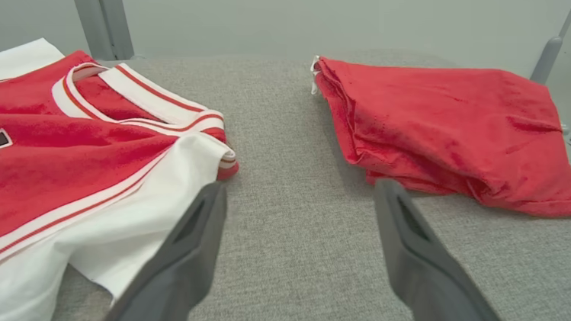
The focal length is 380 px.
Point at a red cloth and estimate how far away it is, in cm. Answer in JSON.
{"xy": [450, 130], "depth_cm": 23.1}
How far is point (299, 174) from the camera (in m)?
0.253
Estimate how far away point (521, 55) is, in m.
0.891
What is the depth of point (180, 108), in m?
0.282
